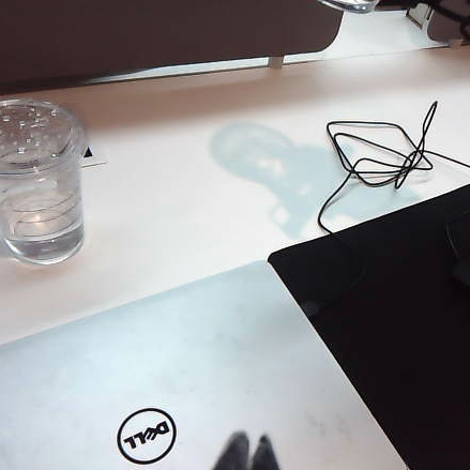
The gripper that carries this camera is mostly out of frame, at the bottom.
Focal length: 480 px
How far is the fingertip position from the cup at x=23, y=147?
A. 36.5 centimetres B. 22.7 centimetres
A.
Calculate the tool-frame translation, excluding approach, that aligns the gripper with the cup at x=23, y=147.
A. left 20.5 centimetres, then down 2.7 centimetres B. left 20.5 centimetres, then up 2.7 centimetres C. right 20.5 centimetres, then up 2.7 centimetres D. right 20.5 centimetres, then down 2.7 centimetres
A.
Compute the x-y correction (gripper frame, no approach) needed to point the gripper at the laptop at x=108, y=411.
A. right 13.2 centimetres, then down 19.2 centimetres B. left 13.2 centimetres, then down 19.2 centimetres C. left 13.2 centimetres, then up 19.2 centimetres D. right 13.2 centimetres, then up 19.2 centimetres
B.
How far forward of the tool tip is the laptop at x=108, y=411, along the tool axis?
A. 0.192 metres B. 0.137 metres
A.
